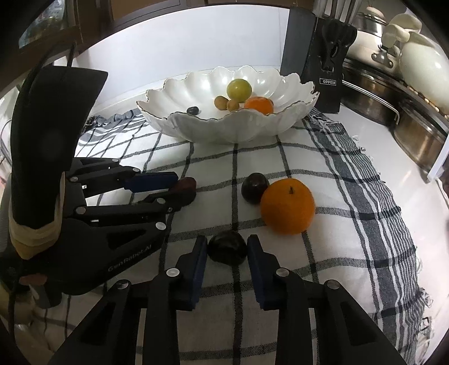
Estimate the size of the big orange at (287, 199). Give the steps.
Physical size ≈ 4.4 cm
Edges: (287, 178), (287, 234)
Size in pixels = 234 - 178 = 56 px
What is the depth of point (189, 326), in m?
0.097
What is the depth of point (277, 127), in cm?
17.9
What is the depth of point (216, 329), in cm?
9.5
